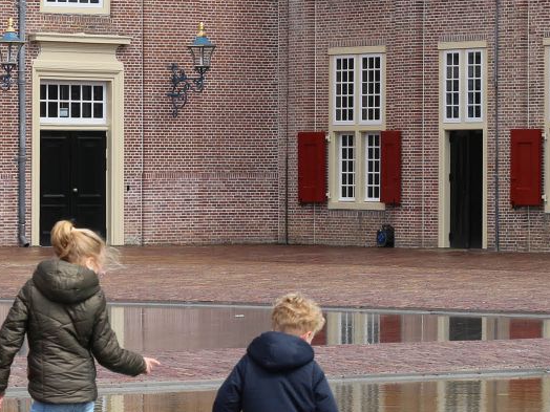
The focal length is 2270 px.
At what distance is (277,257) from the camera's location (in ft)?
121

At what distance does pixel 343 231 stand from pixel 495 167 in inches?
143

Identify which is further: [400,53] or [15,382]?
[400,53]

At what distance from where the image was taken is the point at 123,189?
133 ft

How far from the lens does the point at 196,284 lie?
94.3 feet

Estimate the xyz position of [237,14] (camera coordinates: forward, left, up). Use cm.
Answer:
(4166, 69, 353)

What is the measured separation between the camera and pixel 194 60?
4103 centimetres

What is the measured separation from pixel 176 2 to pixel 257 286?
13.6m

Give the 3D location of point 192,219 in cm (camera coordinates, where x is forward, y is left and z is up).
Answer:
(4126, 150, -25)

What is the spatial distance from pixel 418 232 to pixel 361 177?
69.3 inches

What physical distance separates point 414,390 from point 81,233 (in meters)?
7.19

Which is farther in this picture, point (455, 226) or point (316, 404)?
point (455, 226)

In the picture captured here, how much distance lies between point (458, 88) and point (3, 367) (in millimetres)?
30453

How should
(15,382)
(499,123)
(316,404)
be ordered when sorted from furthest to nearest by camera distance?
(499,123)
(15,382)
(316,404)

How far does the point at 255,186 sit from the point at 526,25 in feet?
21.1

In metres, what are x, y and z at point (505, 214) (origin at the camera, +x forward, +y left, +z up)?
(38.61, -3.91, -0.14)

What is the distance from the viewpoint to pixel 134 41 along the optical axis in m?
40.4

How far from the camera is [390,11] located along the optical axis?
4029 cm

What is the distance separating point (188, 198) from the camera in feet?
135

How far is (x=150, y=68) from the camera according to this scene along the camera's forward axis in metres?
40.7

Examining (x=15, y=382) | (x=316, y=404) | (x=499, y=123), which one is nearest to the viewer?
(x=316, y=404)

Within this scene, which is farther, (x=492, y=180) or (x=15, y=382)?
(x=492, y=180)

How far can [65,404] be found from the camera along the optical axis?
9.05 meters
